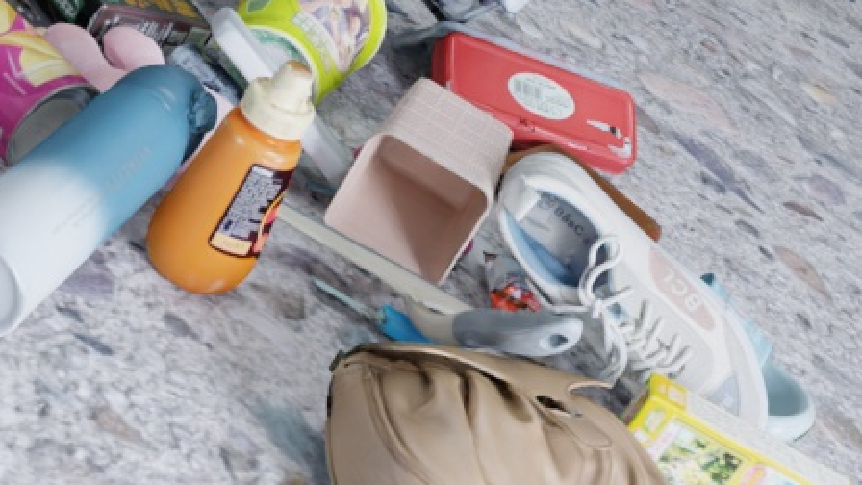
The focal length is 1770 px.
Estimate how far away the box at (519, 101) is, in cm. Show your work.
Edge pixels: (426, 70), (637, 146)
Physical size parallel to the image plane ~ 18.7 cm
Size in pixels = sqrt((637 - 426)**2 + (146 - 70)**2) = 224 px
Depth = focal length * physical size / size in pixels = 1770 * 18.7 / 224 = 147.8 cm
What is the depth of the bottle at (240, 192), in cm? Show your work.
Edge pixels: (295, 60), (188, 292)
Physical size parallel to the image plane ~ 14.6 cm
Size in pixels = sqrt((295 - 188)**2 + (292 - 60)**2) = 255 px
Depth = focal length * physical size / size in pixels = 1770 * 14.6 / 255 = 101.3 cm
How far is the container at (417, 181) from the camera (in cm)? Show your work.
Edge pixels: (466, 101), (381, 255)
Physical size parallel to the image plane ~ 11.8 cm
Size in pixels = sqrt((466 - 381)**2 + (255 - 101)**2) = 176 px
Depth = focal length * physical size / size in pixels = 1770 * 11.8 / 176 = 118.7 cm
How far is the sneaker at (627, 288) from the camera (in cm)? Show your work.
Edge pixels: (501, 176), (764, 427)
Physical size parallel to the image plane ~ 23.4 cm
Size in pixels = sqrt((764 - 501)**2 + (427 - 176)**2) = 364 px
Depth = focal length * physical size / size in pixels = 1770 * 23.4 / 364 = 113.8 cm
